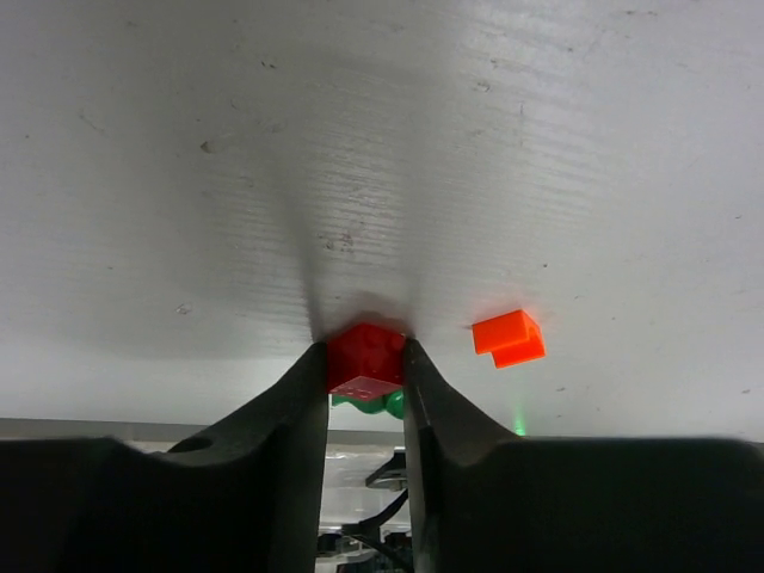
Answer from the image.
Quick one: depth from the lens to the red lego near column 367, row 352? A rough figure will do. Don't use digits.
Fourteen centimetres.
